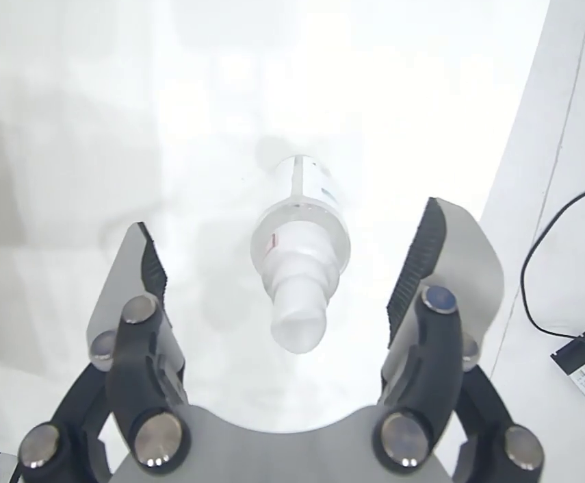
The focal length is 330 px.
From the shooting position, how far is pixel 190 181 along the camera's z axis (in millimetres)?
212

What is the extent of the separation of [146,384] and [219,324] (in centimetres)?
19.9

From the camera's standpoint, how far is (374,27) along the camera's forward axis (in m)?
0.167

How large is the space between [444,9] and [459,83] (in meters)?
0.042

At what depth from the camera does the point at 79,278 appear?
0.251 m

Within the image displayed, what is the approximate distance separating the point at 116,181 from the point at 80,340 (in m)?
0.148

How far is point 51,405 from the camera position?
32.2 centimetres

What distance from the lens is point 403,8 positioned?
0.533ft

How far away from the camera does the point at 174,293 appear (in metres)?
0.254

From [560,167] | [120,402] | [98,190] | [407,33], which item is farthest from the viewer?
[560,167]

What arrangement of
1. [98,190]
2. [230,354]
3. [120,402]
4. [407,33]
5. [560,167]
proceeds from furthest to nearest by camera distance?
[560,167] → [230,354] → [98,190] → [407,33] → [120,402]

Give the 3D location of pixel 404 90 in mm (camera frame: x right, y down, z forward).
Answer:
(66, -87, 183)

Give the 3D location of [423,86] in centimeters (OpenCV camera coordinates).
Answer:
(7.7, -8.9, 18.2)

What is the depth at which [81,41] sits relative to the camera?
6.80 inches

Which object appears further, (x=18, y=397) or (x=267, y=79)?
(x=18, y=397)

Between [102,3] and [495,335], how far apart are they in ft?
3.680

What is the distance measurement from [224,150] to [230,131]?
12mm

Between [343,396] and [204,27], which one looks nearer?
[204,27]

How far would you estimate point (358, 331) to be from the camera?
0.266m

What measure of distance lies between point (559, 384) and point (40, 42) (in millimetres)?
1428

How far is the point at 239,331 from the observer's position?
0.270 meters

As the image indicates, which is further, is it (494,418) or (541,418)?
(541,418)

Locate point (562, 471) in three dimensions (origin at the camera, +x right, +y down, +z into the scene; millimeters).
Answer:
(1033, 889, 1275)
